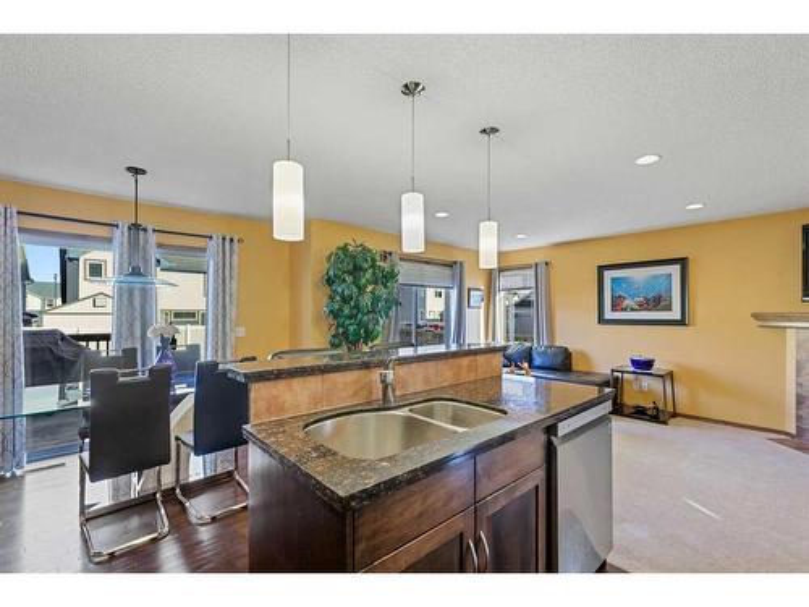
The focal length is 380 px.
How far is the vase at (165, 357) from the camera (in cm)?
303.9
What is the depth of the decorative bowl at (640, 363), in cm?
484.0
